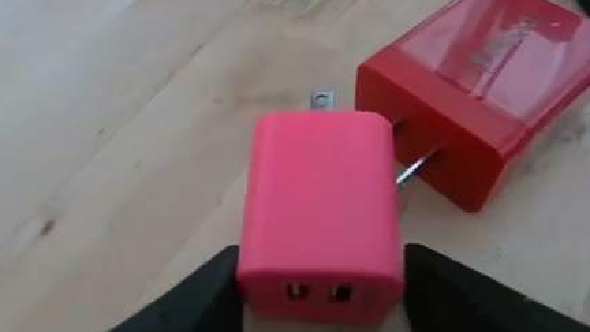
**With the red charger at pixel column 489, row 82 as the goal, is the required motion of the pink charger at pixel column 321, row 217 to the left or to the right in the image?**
Right

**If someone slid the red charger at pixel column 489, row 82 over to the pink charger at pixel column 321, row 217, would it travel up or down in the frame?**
Down

